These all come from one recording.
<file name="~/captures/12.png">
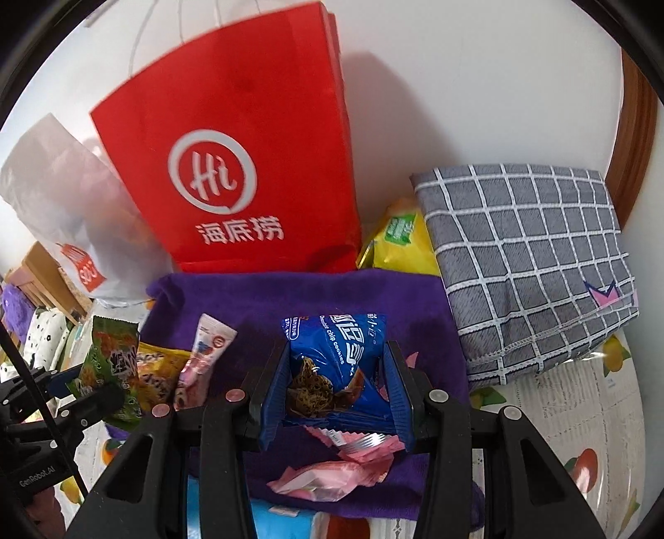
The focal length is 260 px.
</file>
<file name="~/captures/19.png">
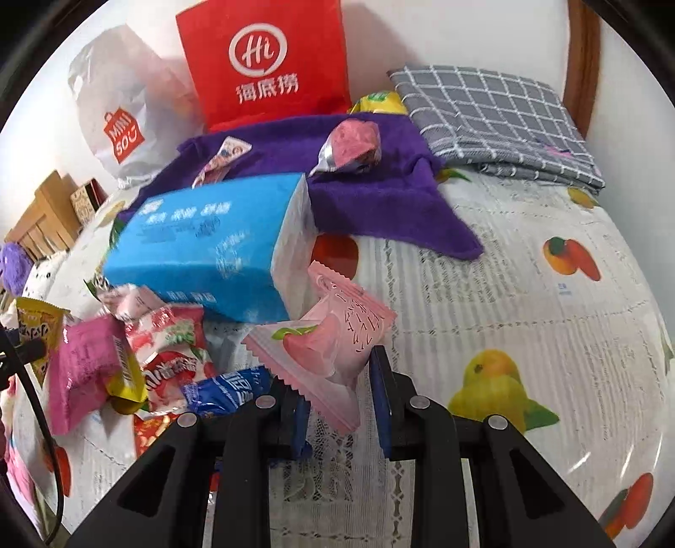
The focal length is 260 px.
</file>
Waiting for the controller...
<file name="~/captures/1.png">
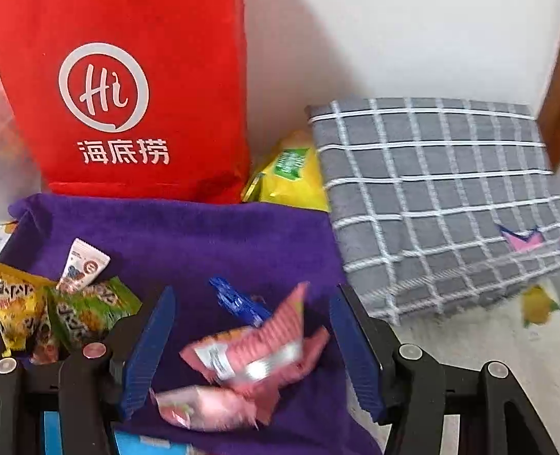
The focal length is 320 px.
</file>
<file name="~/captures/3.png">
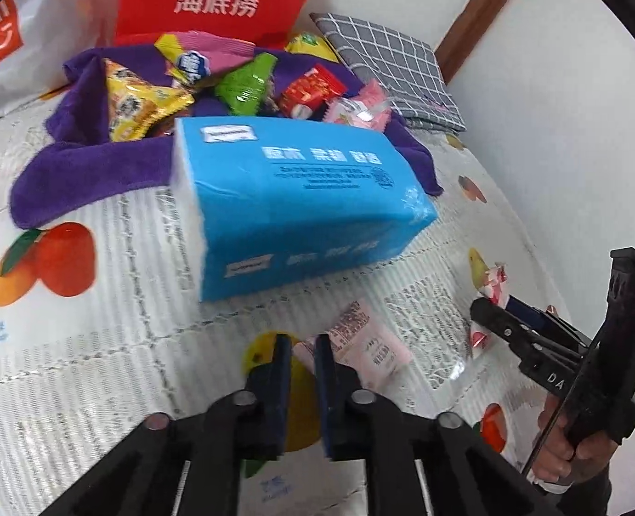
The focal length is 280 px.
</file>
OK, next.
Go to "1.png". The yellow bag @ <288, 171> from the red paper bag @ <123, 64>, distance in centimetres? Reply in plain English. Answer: The straight-line distance between the yellow bag @ <288, 171> and the red paper bag @ <123, 64> is 18.1 centimetres.
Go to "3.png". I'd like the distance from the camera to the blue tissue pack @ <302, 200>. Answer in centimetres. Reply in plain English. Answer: The blue tissue pack @ <302, 200> sits 12.4 centimetres from the camera.
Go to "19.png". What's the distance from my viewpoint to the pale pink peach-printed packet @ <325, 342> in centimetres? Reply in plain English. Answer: From the lens, the pale pink peach-printed packet @ <325, 342> is about 9.9 centimetres away.
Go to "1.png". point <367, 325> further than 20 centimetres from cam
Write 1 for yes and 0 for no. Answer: 0
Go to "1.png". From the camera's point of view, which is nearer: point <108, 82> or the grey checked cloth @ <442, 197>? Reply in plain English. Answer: Of point <108, 82> and the grey checked cloth @ <442, 197>, the lower depth value goes to point <108, 82>.
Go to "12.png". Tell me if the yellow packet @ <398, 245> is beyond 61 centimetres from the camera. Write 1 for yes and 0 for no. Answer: 0
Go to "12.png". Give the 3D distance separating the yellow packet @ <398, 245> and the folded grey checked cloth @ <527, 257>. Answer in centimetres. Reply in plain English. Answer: Between the yellow packet @ <398, 245> and the folded grey checked cloth @ <527, 257>, the distance is 14.5 centimetres.
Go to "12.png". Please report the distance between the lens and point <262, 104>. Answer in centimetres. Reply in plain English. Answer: The estimated depth of point <262, 104> from the camera is 13.7 centimetres.
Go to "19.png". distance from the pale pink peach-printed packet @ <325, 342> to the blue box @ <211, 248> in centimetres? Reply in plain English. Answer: The straight-line distance between the pale pink peach-printed packet @ <325, 342> and the blue box @ <211, 248> is 7.8 centimetres.
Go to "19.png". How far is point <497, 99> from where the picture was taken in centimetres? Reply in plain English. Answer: The depth of point <497, 99> is 27.6 centimetres.
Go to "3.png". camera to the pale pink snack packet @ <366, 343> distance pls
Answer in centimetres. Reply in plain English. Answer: The camera sees the pale pink snack packet @ <366, 343> at a depth of 16.3 centimetres.
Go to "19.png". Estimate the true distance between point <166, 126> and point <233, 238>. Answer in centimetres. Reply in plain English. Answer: Point <166, 126> and point <233, 238> are 36.0 centimetres apart.
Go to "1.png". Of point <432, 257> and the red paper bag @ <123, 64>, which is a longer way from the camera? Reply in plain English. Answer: Measured from the camera, the farther of point <432, 257> and the red paper bag @ <123, 64> is point <432, 257>.
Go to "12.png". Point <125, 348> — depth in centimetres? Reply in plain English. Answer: As far as I can tell, point <125, 348> is 12.0 centimetres from the camera.
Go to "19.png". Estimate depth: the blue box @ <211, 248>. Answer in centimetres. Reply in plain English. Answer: Relative to the camera, the blue box @ <211, 248> sits at a depth of 12.3 centimetres.
